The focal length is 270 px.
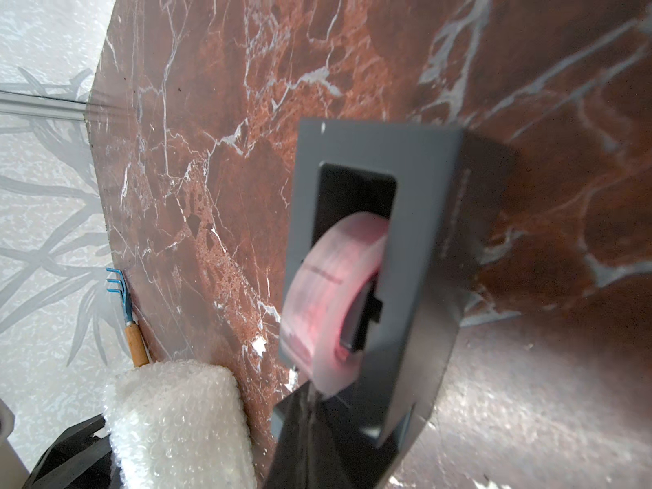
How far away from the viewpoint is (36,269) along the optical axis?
521 mm

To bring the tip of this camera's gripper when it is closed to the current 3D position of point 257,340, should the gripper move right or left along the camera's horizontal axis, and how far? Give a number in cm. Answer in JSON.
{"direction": "left", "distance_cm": 4.9}

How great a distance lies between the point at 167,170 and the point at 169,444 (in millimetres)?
240

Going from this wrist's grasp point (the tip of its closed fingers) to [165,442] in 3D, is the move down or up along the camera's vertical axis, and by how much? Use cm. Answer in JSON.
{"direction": "down", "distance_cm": 8.3}

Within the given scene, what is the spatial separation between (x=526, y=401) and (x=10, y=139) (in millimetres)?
841

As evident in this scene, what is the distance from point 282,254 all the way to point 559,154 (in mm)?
137

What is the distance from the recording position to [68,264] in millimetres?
558

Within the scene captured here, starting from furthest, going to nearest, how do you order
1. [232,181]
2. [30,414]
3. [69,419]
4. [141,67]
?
1. [69,419]
2. [30,414]
3. [141,67]
4. [232,181]

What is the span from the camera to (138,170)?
35.1 centimetres

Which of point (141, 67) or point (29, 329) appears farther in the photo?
point (29, 329)

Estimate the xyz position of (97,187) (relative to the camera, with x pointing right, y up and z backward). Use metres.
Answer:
(-0.537, 0.125, -0.601)

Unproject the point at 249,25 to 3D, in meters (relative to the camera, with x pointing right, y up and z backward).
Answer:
(-0.048, 0.125, -0.165)

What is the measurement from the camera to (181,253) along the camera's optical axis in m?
0.294

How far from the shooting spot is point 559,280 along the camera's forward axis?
92 mm

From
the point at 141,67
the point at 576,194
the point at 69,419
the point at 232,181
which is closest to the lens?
the point at 576,194

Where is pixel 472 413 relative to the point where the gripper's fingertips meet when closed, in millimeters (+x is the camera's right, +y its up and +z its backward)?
(66, -13, -21)

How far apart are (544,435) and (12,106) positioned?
844 mm

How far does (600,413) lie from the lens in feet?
0.296

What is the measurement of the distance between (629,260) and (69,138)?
2.763ft

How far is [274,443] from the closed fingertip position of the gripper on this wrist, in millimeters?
169

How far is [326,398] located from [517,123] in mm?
101

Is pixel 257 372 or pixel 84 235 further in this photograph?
pixel 84 235

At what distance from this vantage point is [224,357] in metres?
0.262

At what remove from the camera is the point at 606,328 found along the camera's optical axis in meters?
0.087

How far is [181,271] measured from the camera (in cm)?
30.2

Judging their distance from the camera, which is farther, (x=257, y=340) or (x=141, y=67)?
(x=141, y=67)

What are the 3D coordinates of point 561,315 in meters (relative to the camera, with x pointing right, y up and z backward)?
(0.074, -0.021, -0.093)
